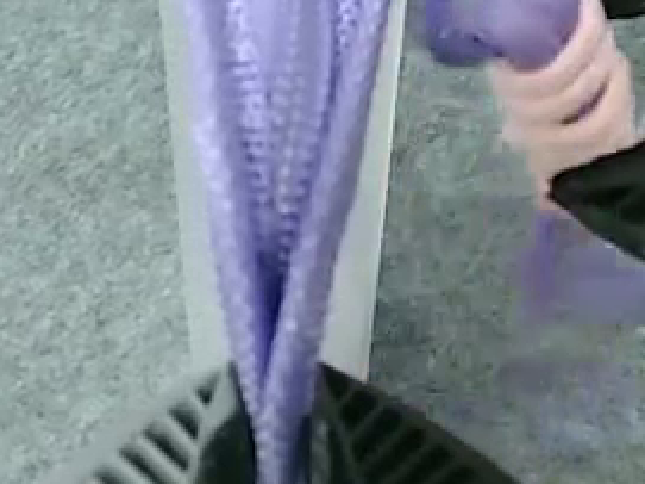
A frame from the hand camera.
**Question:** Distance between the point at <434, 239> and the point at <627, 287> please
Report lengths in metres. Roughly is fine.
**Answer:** 0.06 m.

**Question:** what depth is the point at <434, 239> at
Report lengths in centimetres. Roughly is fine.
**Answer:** 32 cm.

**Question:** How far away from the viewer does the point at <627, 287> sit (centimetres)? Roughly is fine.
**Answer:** 29 cm.

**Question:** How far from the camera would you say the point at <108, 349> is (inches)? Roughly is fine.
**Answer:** 13 in.

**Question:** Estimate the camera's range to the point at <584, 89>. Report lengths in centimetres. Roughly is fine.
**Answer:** 12 cm.

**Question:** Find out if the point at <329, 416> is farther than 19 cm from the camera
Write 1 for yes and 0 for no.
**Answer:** 0

